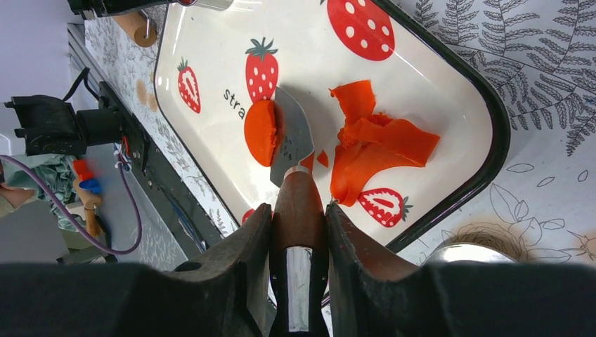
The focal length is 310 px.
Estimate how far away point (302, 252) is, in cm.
11.1
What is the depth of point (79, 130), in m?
0.49
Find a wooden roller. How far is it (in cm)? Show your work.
Position in the image: (131, 21)
Endpoints: (128, 35), (145, 18)
Size in pixels = √((145 - 128)² + (35 - 18)²) = 24 px
Physical size ≈ 3.2 cm
Distance = focal length × physical size / size in pixels = 310 × 3.2 / 24 = 41.3 cm
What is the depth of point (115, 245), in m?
0.80
